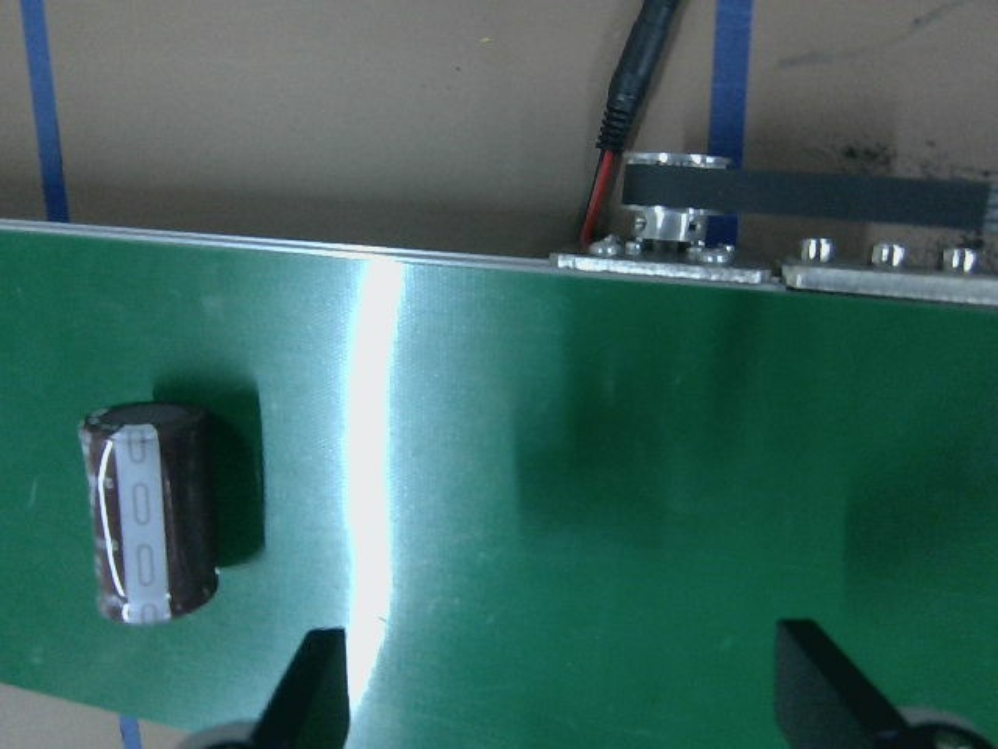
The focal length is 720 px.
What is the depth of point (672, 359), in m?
0.164
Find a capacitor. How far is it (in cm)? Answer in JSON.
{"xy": [144, 448], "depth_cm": 18.1}
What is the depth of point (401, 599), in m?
0.195
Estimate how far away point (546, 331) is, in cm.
17.1
